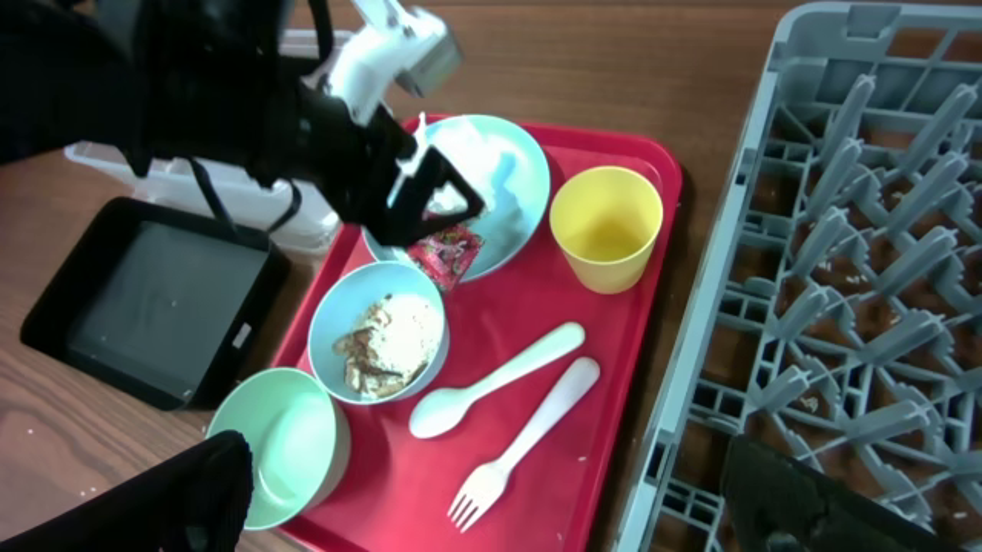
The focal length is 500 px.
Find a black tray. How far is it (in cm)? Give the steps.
Position in the image: (148, 313)
Opposite edges: (114, 385), (195, 214)
Span in the image = sqrt((195 - 114)**2 + (385 - 214)**2) = 189 px
Physical span ~ 19.1 cm
Depth = focal length * physical span / span in the image = 500 * 19.1 / 189 = 50.5 cm
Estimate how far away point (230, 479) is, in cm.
8.7
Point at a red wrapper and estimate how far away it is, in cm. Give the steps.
Position in the image: (445, 252)
Opposite edges: (426, 272), (468, 229)
Span in the image = sqrt((468 - 426)**2 + (272 - 229)**2) = 60 px
Physical span ~ 5.0 cm
Depth = focal length * physical span / span in the image = 500 * 5.0 / 60 = 41.7 cm
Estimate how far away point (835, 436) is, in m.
0.322
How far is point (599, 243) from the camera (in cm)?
41.4
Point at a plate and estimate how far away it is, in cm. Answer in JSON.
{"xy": [507, 227], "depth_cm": 45.4}
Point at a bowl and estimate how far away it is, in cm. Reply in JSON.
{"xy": [281, 408], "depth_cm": 43.1}
